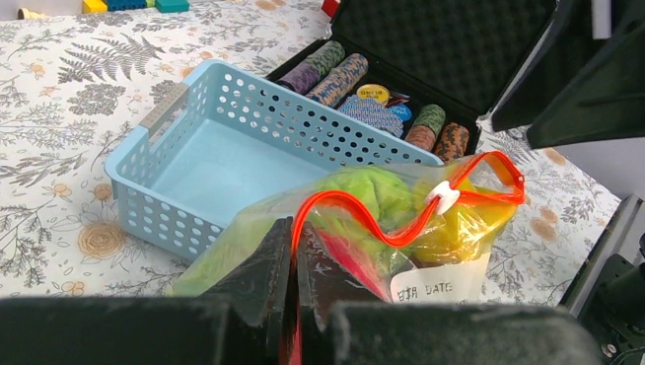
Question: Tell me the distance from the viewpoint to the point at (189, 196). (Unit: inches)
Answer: 17.2 inches

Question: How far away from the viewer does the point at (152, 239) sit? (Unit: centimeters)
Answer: 37.6 centimeters

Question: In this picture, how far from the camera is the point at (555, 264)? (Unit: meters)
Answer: 0.571 meters

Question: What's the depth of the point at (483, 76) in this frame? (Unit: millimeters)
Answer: 685 millimeters

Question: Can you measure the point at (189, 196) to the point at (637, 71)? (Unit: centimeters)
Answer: 37.9 centimeters

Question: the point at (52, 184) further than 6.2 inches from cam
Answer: yes

